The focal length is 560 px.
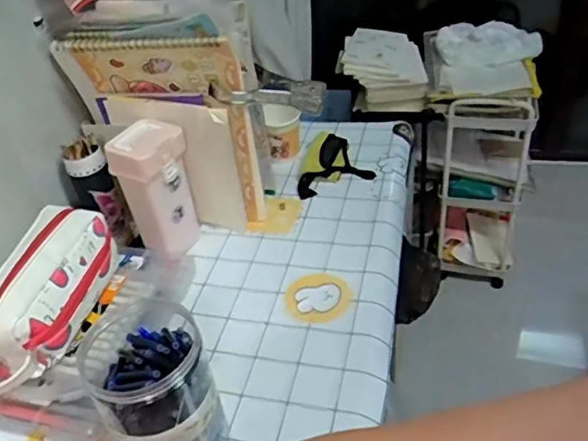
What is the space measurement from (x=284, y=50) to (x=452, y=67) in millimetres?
484

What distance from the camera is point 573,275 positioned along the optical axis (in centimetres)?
175.9

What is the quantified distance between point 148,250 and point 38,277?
0.207 meters

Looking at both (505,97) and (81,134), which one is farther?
(505,97)

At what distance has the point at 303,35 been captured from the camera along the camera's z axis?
166.5 cm

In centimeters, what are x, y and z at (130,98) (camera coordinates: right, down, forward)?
(-20.4, -15.2, 70.1)

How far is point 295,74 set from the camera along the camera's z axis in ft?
5.667

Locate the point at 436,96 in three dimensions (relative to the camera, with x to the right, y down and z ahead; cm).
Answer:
(36.3, -31.7, 144.2)

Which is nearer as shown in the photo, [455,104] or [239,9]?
[239,9]

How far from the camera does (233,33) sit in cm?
67.6

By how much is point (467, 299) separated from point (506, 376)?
35.6cm

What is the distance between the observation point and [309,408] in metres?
0.570

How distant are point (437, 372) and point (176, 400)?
5.303 feet

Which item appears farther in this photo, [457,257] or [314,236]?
[457,257]

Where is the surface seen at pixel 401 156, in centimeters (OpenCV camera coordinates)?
(17.6, -10.5, 93.0)

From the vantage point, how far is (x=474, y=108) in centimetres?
141.6

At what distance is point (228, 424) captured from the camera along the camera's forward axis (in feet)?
1.821

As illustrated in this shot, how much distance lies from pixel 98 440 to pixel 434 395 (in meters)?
1.580

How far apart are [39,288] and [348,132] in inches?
23.94

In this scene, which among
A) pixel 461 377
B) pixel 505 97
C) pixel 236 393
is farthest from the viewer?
pixel 461 377

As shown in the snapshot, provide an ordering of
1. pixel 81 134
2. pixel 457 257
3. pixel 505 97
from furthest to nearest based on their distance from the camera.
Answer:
pixel 457 257 → pixel 505 97 → pixel 81 134

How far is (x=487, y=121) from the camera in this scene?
141.6 cm

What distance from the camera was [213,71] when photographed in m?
0.668
